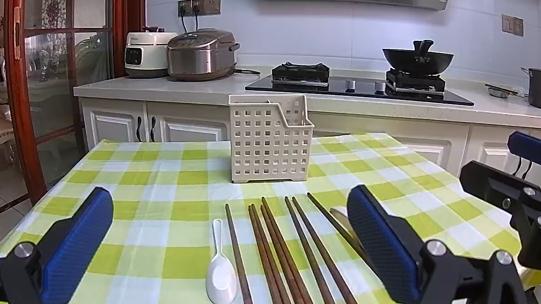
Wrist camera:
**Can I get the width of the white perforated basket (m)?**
0.142 m.

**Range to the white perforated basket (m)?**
0.479 m.

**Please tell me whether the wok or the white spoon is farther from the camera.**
The wok.

